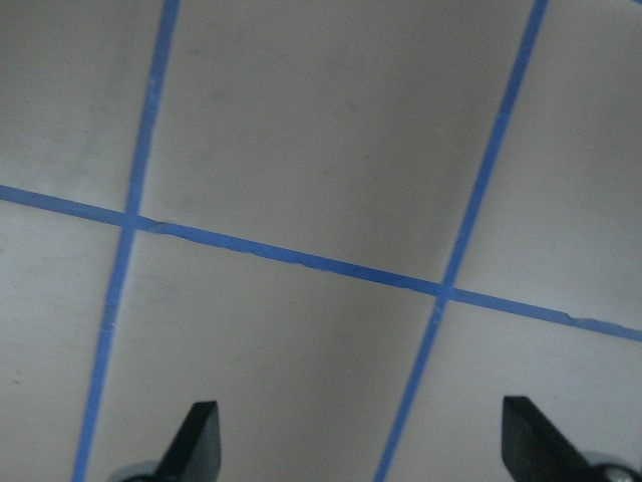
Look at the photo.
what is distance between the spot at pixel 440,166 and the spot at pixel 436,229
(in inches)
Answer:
roughly 1.8 inches
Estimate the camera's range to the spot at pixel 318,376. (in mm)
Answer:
roughly 368 millimeters
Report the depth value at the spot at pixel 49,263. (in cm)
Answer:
roughly 32.8 centimeters
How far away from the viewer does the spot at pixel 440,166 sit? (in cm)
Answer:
roughly 33.9 centimeters
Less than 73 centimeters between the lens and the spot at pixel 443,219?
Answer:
yes
